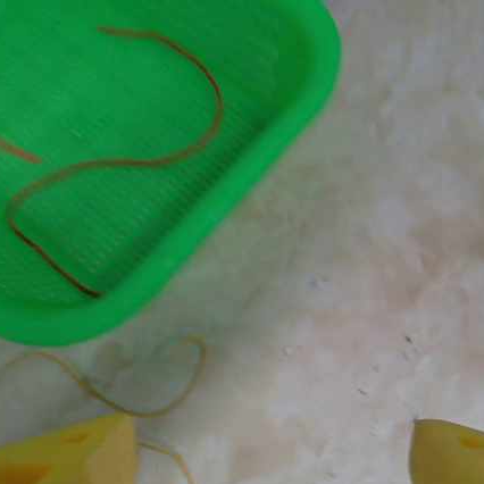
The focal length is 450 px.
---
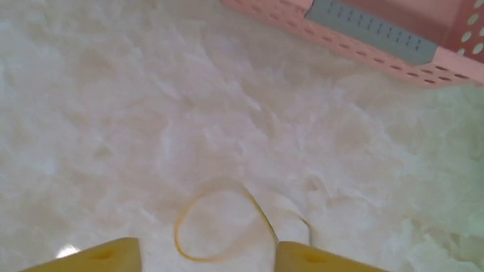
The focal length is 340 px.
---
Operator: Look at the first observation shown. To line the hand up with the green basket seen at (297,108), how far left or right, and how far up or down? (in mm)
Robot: 12mm to the right, 47mm up.
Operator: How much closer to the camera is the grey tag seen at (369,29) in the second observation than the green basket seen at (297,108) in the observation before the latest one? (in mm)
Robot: 51mm.
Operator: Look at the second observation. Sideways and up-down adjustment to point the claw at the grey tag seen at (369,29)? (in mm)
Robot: 94mm to the right, 42mm up.
